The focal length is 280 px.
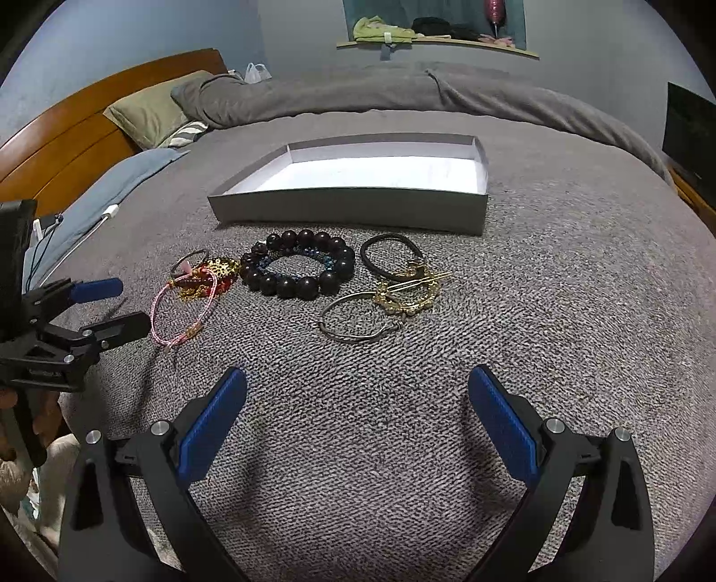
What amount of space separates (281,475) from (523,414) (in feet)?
0.366

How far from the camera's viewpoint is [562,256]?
16.8cm

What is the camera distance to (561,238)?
7.29 inches

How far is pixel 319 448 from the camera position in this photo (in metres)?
0.119

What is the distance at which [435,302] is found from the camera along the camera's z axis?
0.521 feet

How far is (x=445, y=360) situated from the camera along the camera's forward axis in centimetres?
12.8

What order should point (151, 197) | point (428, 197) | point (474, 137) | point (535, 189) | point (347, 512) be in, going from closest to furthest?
point (347, 512) < point (428, 197) < point (535, 189) < point (474, 137) < point (151, 197)

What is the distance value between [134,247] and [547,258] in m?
0.488

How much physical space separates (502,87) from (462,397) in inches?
32.10

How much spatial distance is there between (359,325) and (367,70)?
1253 mm

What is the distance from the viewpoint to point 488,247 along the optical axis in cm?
18.7

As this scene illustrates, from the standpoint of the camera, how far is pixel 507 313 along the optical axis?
139mm

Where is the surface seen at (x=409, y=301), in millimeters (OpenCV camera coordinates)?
(33, 4, 163)

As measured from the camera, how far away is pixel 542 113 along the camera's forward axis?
0.485 m

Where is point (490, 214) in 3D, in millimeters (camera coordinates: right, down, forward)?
(124, -73, 224)

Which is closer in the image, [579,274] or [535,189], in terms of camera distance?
[579,274]

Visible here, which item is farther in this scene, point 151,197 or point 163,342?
point 151,197

